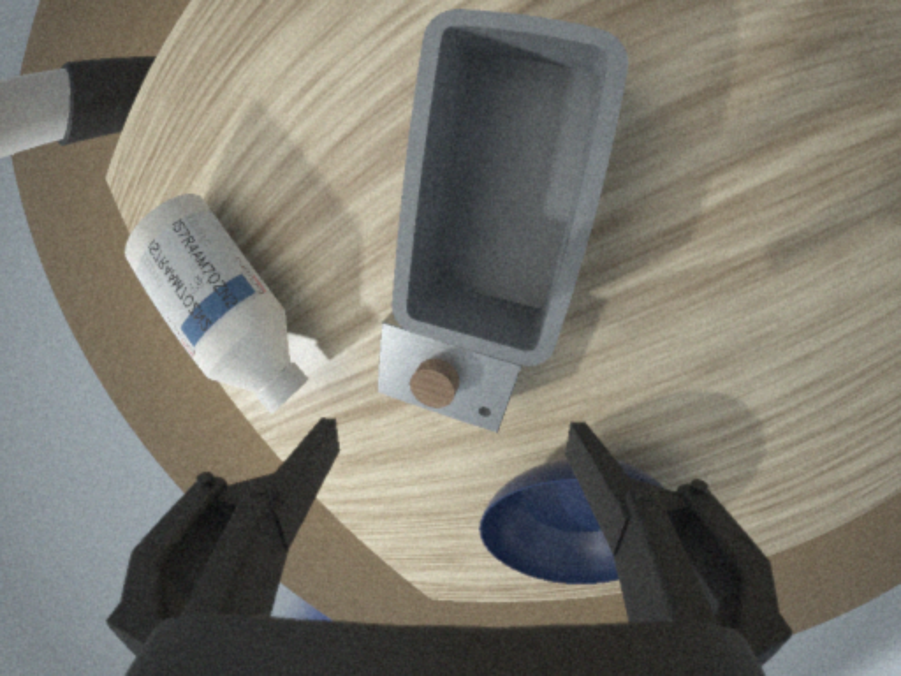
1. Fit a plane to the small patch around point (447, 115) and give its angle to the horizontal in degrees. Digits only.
90
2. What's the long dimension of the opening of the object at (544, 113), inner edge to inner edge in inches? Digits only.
3.8
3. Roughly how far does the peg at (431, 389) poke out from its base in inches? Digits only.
0.3
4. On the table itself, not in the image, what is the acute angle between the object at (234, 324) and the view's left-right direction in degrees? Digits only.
50
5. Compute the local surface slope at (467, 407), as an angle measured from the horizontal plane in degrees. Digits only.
0
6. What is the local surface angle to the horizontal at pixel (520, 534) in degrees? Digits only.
52
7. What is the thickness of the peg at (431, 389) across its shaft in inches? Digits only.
0.8
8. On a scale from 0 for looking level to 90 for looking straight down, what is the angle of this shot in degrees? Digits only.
56
